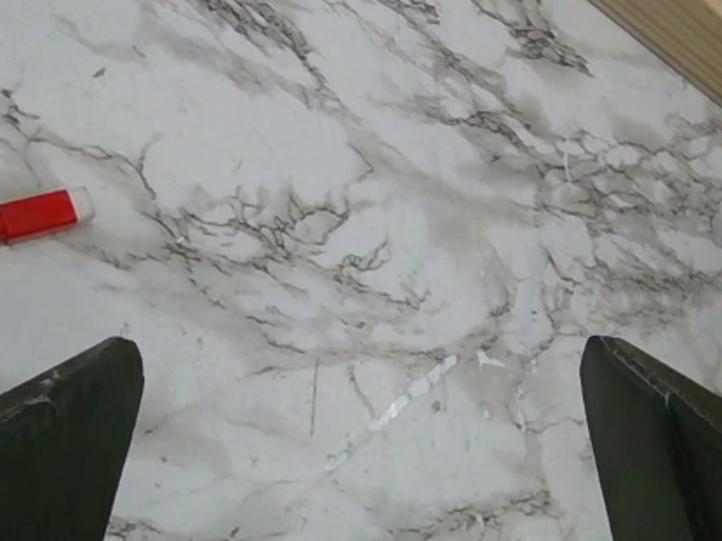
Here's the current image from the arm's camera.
The depth of the spot at (9,218) is 26.1 cm.
The camera is separated from the spot at (557,404) by 39.5 cm.
The distance between the lens and the spot at (51,35) is 29.3 cm.
Of the spot at (33,515) and the spot at (491,364), the shallower in depth is the spot at (33,515).
As far as I can tell, the spot at (192,204) is 30.9 cm from the camera.
